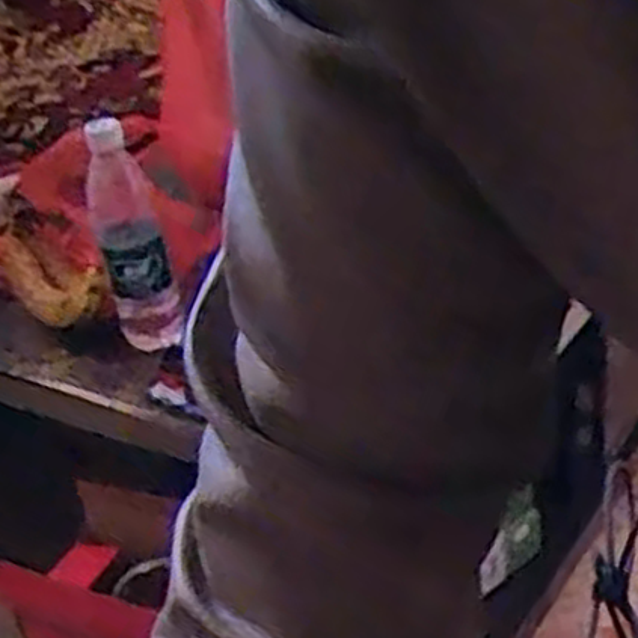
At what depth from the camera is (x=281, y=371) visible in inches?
12.05

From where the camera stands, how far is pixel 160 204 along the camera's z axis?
3.727ft

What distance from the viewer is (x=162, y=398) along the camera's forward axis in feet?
3.46

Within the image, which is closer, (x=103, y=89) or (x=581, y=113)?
(x=581, y=113)

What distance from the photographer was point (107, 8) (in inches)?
86.14

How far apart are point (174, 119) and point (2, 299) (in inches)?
10.67

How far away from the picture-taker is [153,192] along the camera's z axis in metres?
1.12

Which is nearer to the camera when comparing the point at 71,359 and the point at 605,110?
the point at 605,110

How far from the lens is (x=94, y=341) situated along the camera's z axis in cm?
116.7

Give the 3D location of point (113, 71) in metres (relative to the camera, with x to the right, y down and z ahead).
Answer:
(-0.353, -0.423, 2.040)

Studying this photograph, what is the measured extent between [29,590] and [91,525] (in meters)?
0.12

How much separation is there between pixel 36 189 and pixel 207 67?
220 mm

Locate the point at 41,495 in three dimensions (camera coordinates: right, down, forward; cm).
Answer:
(-32.7, 20.9, 133.1)

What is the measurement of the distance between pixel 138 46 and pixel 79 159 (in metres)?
0.90

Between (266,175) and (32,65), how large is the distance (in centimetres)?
190.7

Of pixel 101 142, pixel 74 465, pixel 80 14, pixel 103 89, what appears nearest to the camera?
pixel 101 142

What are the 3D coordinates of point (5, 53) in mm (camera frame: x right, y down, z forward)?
(-548, -460, 2082)

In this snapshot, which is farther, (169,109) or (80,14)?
(80,14)

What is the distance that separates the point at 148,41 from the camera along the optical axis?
6.907 feet

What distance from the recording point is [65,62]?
2.07m

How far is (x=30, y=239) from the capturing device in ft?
3.94

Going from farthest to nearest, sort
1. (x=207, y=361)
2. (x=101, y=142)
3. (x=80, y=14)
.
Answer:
(x=80, y=14) → (x=101, y=142) → (x=207, y=361)

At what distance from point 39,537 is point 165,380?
36.4 cm
